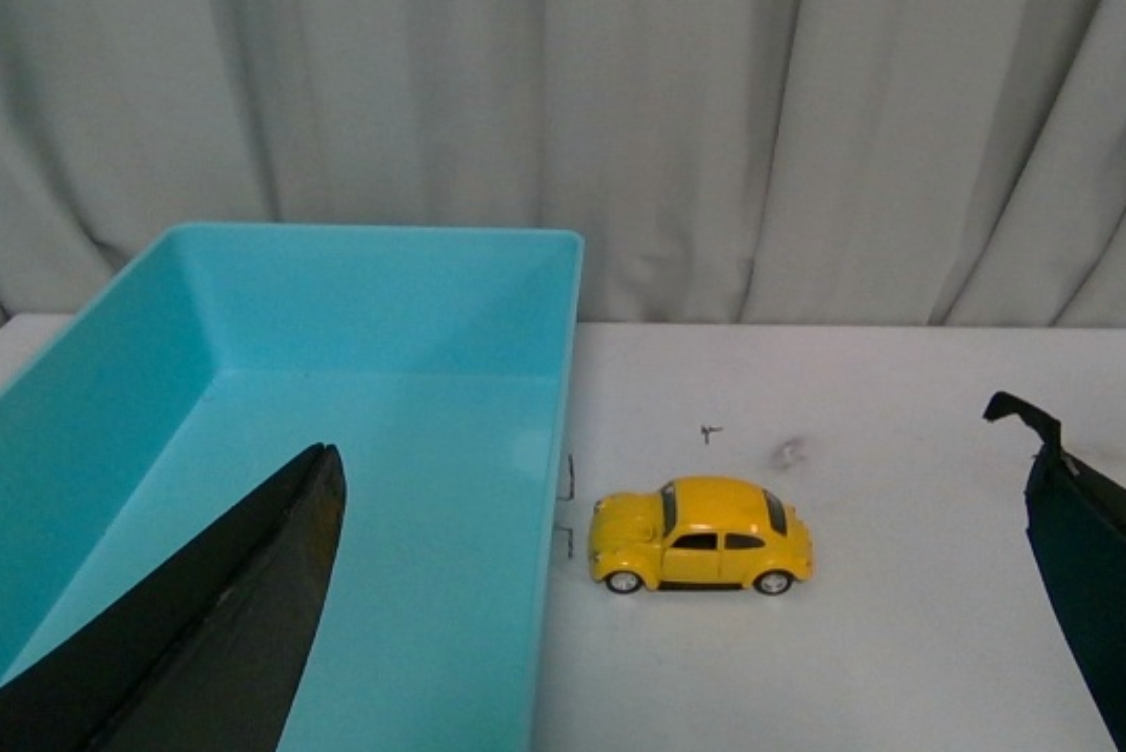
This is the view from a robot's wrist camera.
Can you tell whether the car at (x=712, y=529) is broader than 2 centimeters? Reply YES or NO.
YES
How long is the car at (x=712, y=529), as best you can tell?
10.1 centimeters
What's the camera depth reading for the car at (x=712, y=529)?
37.3 centimeters
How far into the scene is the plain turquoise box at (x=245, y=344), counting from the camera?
51.7 centimeters
